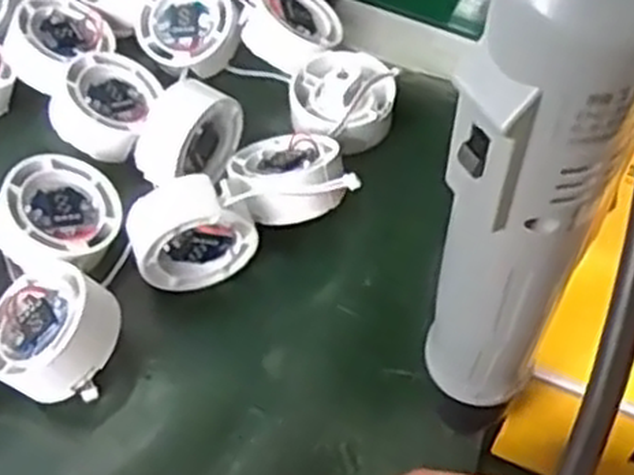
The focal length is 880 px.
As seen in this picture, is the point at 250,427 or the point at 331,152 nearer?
the point at 250,427

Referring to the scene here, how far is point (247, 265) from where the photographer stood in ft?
1.369

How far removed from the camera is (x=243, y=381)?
0.373 meters

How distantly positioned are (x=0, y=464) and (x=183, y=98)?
182 millimetres

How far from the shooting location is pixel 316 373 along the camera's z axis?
0.379 meters

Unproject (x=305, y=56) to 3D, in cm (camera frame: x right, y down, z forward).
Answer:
(-0.6, -9.7, 47.1)

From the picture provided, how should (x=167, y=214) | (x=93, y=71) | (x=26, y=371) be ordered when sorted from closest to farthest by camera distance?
(x=26, y=371)
(x=167, y=214)
(x=93, y=71)

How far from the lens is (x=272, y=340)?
391 millimetres

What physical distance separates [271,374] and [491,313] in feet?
0.447

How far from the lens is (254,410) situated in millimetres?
365

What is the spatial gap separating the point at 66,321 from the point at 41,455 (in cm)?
6.0

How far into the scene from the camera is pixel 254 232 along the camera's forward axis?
1.320ft

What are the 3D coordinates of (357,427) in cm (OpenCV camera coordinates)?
(1.7, 7.9, 36.6)

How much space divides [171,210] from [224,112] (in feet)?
0.233

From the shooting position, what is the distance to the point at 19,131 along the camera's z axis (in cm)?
48.7

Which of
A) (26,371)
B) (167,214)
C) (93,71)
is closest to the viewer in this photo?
(26,371)

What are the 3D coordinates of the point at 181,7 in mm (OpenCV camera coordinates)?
(-75, -128, 490)

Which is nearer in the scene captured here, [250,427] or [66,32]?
[250,427]

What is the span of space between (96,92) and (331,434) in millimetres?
210

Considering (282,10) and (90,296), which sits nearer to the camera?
(90,296)

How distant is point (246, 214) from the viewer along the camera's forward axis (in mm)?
394

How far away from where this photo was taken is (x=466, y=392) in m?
0.273

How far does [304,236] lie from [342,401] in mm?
97
